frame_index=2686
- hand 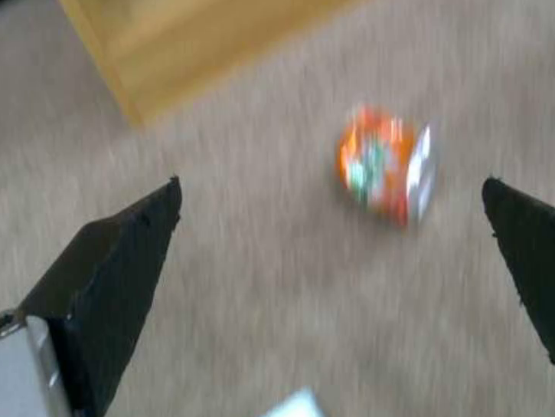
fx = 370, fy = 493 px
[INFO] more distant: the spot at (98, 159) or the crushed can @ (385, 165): The spot at (98, 159)
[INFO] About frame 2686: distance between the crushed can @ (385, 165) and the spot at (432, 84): 10.4 cm
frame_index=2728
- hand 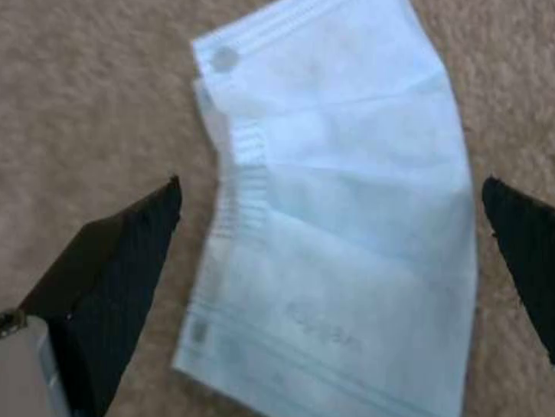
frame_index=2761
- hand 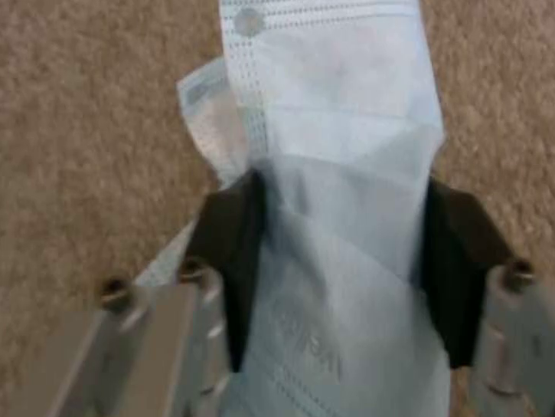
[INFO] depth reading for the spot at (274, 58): 12.9 cm
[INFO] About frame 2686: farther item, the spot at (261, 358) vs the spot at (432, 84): The spot at (432, 84)
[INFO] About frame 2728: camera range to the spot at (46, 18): 15.7 cm
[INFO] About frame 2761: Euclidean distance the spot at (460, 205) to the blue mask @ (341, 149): 3.8 cm
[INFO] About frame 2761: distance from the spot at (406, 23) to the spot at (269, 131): 5.8 cm
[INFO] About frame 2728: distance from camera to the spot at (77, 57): 15.1 cm
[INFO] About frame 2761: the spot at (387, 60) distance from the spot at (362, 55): 0.9 cm
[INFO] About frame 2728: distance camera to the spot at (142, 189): 13.8 cm
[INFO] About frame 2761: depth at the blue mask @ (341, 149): 11.8 cm
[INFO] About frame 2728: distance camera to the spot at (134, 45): 15.0 cm
